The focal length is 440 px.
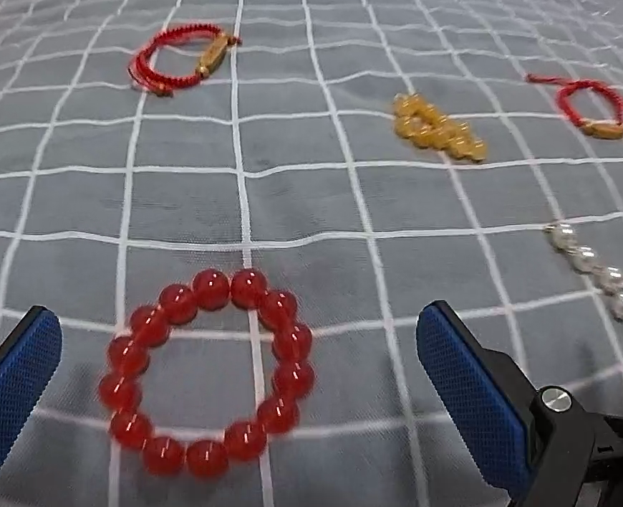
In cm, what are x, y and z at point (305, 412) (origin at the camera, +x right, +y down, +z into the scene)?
(-0.1, 5.3, 14.0)

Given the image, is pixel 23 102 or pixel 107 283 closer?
pixel 107 283

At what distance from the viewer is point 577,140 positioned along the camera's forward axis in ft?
0.719

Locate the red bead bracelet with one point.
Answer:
(205,381)

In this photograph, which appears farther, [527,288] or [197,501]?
[527,288]

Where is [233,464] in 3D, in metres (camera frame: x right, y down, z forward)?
(-0.022, 0.068, 0.128)

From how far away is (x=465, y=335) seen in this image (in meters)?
0.098

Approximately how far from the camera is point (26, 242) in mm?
154

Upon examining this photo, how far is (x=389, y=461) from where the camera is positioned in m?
0.131

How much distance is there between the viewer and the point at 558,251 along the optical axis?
0.178 metres

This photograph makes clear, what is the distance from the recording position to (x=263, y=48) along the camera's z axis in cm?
25.1

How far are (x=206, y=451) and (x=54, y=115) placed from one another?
0.186 metres

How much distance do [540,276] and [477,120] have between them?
9.5 cm

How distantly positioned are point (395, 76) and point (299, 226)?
12.4cm

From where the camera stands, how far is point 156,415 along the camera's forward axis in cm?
13.2

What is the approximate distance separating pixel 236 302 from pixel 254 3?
24.7cm

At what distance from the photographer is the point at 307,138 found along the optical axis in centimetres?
20.2

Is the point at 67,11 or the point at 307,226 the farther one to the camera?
the point at 67,11
